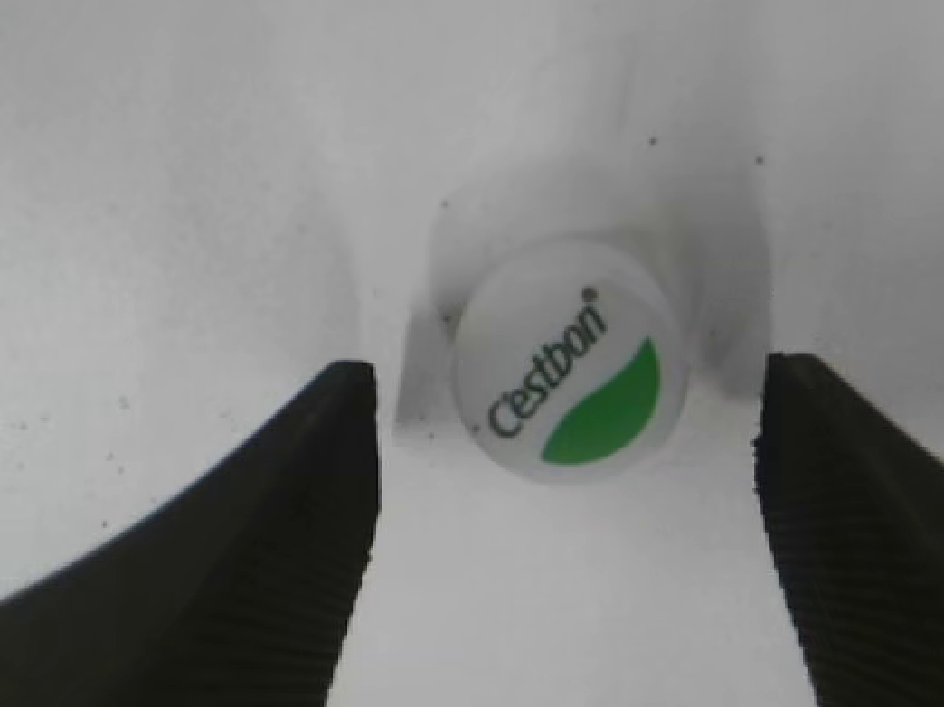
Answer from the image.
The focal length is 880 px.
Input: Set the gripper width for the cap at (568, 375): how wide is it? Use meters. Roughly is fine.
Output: 0.03
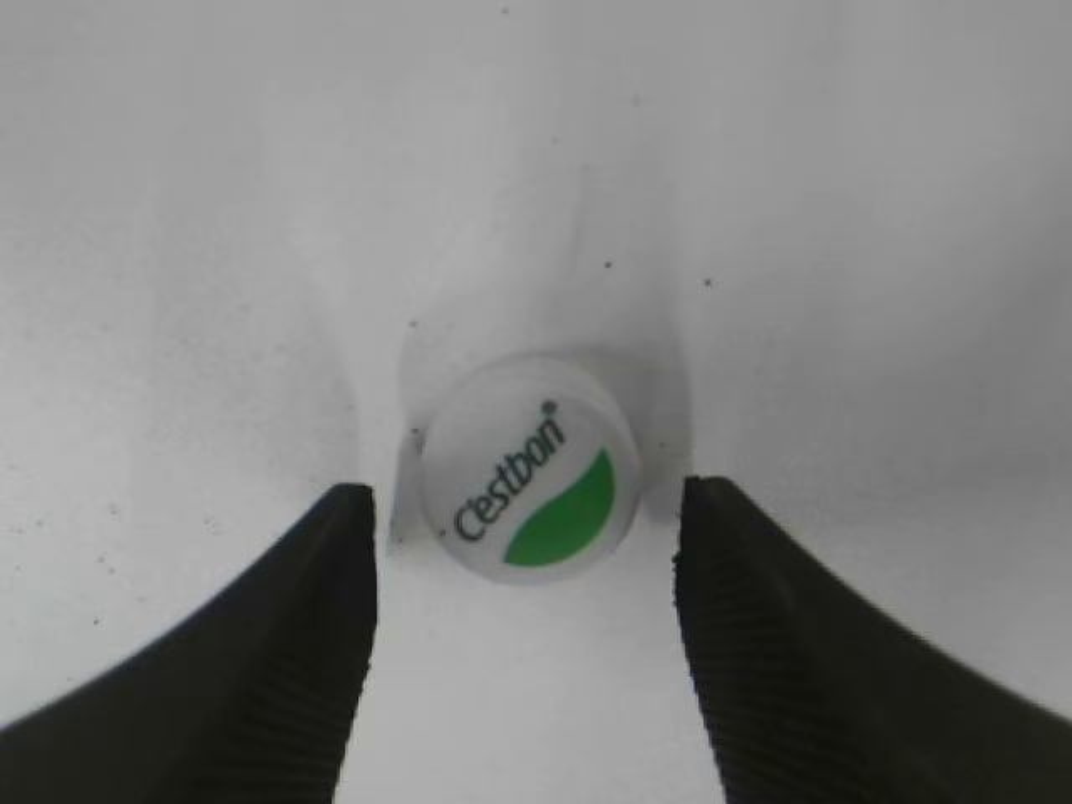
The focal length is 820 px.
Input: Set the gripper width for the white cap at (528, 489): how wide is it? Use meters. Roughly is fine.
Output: 0.03
